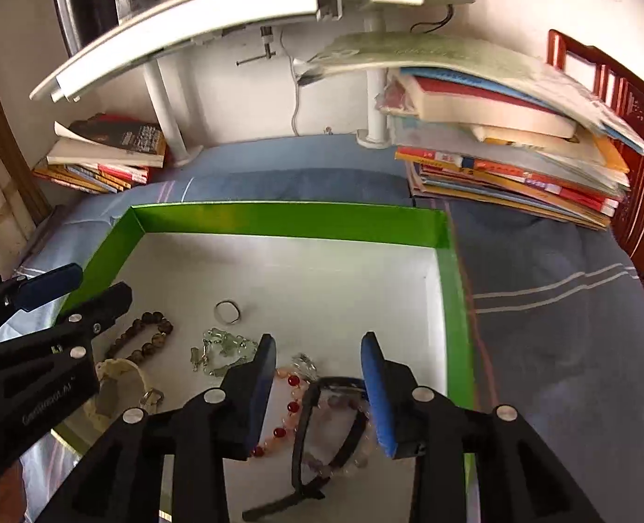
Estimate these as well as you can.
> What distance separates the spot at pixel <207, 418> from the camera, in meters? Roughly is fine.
From the viewpoint of this photo, the spot at pixel <207, 418> is 0.06 meters away.
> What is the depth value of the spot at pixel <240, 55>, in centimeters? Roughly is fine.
From the viewpoint of this photo, the spot at pixel <240, 55> is 37 centimeters away.
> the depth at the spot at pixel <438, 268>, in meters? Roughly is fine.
The estimated depth of the spot at pixel <438, 268> from the camera is 0.19 meters.
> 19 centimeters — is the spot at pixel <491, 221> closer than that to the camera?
no
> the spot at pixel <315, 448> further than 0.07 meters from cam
yes
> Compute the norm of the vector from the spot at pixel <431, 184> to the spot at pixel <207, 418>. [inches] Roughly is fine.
A straight line from the spot at pixel <431, 184> to the spot at pixel <207, 418> would be 12 inches long.
